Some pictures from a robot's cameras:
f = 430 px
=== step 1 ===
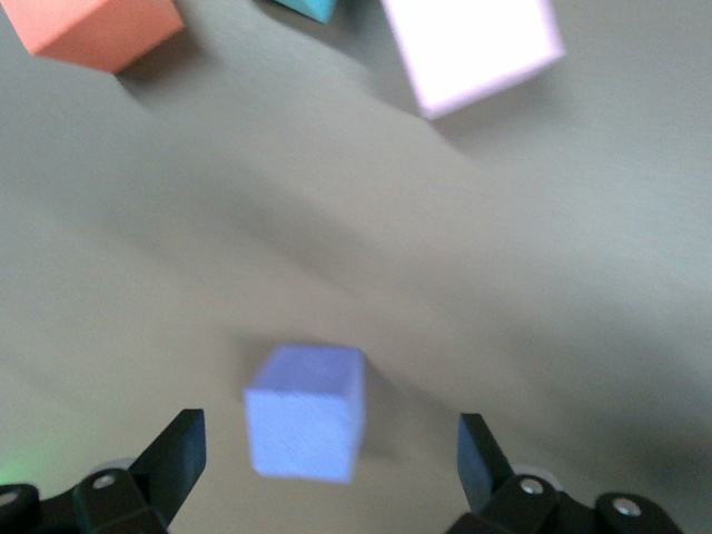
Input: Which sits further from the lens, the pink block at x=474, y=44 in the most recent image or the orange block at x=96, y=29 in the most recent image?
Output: It would be the orange block.
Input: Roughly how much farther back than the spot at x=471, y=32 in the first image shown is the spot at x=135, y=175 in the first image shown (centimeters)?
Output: Approximately 10.6 centimeters.
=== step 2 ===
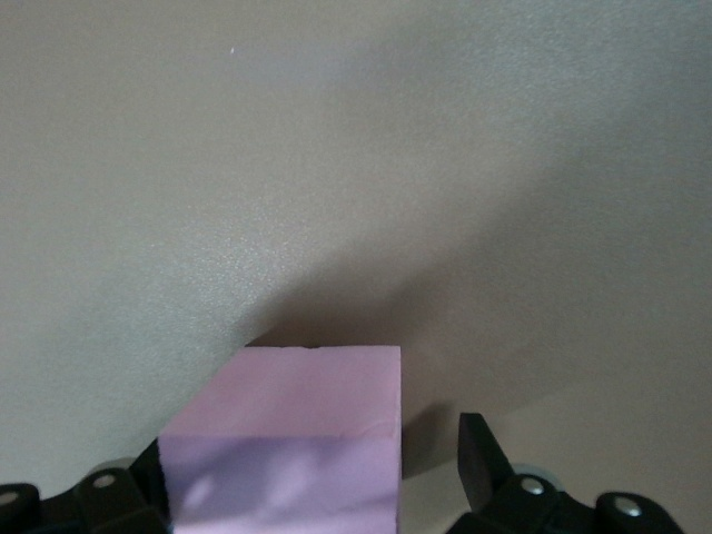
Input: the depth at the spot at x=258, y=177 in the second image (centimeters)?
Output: 15.3 centimeters from the camera.
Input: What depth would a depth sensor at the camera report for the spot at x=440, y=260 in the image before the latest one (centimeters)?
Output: Estimated at 27.0 centimeters.
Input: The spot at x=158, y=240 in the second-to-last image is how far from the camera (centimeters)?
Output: It's about 29.6 centimeters away.
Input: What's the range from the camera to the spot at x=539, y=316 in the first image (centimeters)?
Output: 27.0 centimeters, roughly.
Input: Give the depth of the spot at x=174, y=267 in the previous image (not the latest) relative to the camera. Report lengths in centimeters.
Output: Approximately 30.0 centimeters.
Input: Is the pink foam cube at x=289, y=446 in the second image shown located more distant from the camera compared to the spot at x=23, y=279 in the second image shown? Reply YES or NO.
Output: NO
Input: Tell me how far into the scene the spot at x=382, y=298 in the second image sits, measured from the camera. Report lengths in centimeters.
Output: Estimated at 15.8 centimeters.
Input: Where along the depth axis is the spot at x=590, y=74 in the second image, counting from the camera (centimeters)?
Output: Maybe 13.6 centimeters.
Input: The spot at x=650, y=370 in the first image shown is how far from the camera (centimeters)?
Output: 26.9 centimeters.
